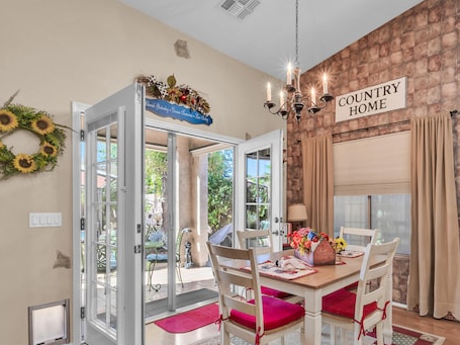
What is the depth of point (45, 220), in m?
2.502
